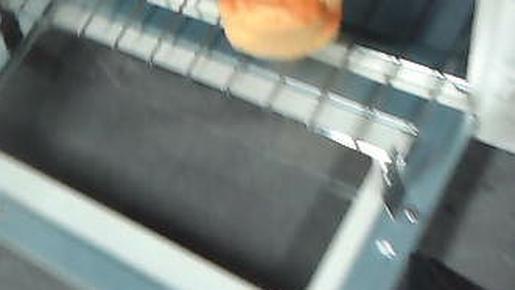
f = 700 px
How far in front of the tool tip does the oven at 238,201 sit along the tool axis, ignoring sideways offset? 250 mm.
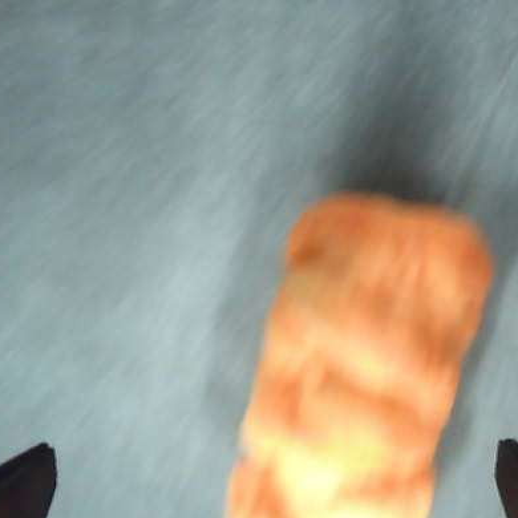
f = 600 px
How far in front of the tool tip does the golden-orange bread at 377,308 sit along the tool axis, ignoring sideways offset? 43 mm.
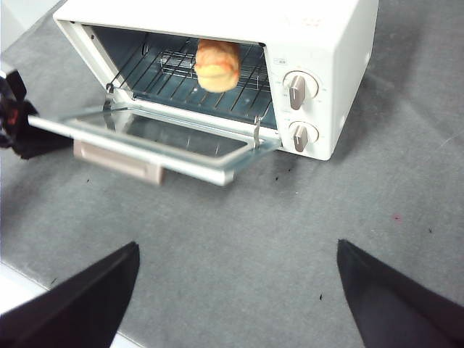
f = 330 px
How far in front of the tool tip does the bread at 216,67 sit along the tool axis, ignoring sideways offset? 294 mm.
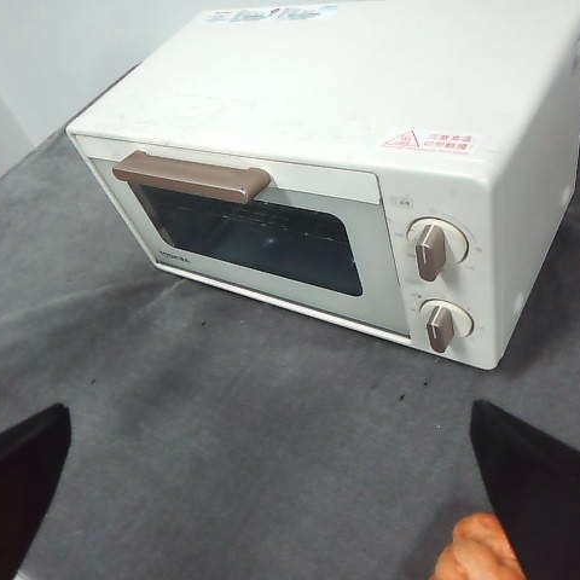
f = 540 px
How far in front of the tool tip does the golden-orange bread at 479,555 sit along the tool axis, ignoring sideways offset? 131 mm.
